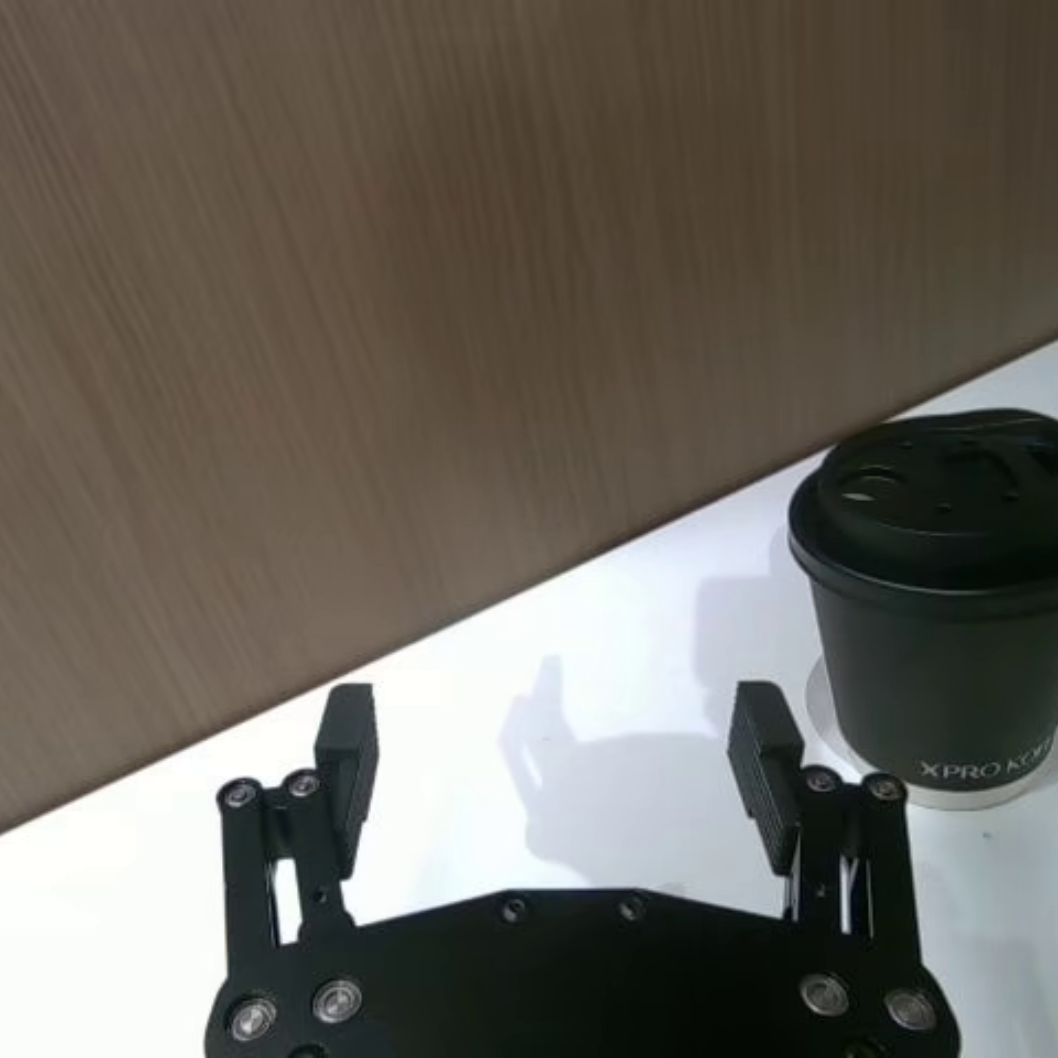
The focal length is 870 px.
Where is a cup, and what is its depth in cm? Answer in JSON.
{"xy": [962, 594], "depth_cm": 21.1}
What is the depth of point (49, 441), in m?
0.309
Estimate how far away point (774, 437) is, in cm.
47.2
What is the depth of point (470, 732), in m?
0.350
